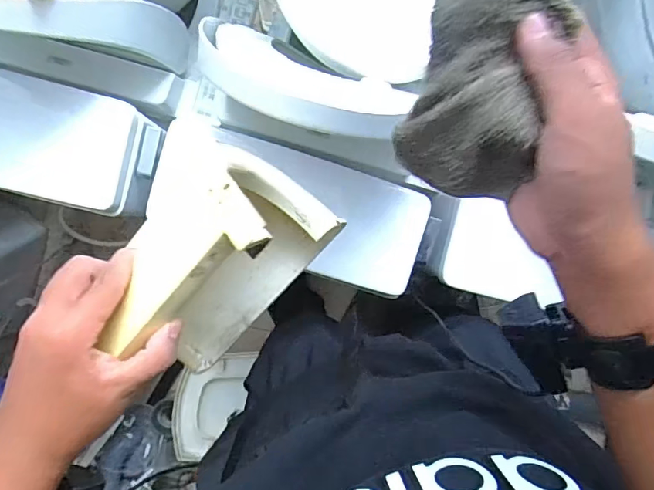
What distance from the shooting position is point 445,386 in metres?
0.397

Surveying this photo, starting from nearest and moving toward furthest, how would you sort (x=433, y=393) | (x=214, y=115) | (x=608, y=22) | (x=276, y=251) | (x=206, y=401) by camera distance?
1. (x=433, y=393)
2. (x=276, y=251)
3. (x=608, y=22)
4. (x=214, y=115)
5. (x=206, y=401)

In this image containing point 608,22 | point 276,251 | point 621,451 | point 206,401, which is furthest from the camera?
point 206,401

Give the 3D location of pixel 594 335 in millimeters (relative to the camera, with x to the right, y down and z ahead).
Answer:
(164, 55, 276)

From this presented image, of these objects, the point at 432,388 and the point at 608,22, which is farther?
the point at 608,22

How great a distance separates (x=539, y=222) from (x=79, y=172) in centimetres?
69.1

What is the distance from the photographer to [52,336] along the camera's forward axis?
0.301m

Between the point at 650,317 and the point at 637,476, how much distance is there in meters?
0.109

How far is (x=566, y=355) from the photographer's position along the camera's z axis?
299 mm

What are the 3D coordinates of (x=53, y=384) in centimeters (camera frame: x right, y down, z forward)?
(-17.5, 9.0, 30.2)

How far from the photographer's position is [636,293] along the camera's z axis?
249 mm

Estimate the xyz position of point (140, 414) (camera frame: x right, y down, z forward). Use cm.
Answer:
(-55.1, 50.4, 138.9)

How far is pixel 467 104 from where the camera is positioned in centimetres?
26.4

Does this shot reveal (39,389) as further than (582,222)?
Yes

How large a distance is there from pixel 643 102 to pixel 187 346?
0.773m

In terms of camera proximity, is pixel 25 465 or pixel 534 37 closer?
pixel 534 37

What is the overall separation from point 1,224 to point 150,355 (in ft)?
4.215

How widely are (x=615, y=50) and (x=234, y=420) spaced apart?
78.2 centimetres

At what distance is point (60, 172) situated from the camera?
731 millimetres

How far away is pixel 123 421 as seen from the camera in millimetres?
1376

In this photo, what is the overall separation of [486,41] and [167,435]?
1405 mm

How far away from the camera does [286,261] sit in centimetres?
59.5

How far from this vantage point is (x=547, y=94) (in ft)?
0.804
